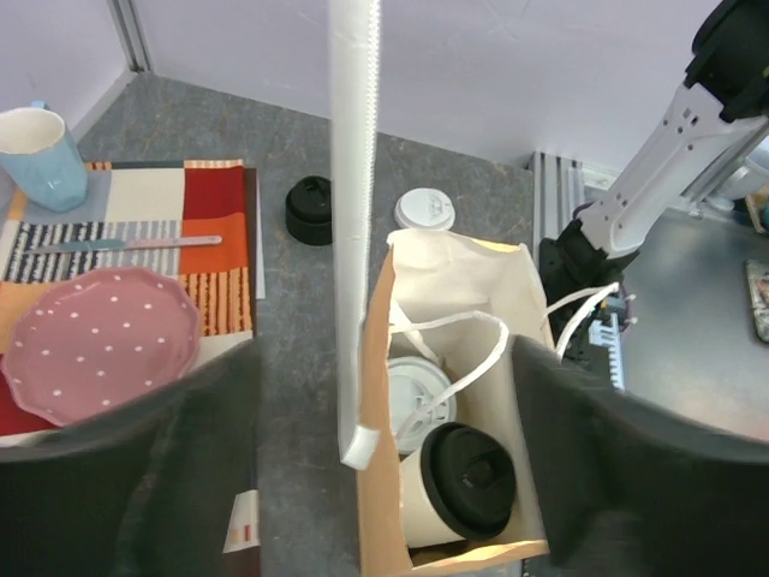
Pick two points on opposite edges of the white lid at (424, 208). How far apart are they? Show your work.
True size ≈ 8.9 cm
Opposite edges: (395, 206), (454, 210)
Size in pixels = √((454 − 395)² + (210 − 206)²) = 59 px
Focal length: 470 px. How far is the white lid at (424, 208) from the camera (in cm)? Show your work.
Depth = focal length × true size ÷ size in pixels = 470 × 8.9 ÷ 59 = 70.9 cm
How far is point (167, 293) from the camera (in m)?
0.573
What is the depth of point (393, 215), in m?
0.718
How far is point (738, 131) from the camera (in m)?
0.391
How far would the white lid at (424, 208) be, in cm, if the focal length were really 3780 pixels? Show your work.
Depth = focal length × true size ÷ size in pixels = 3780 × 8.9 ÷ 59 = 570.2 cm
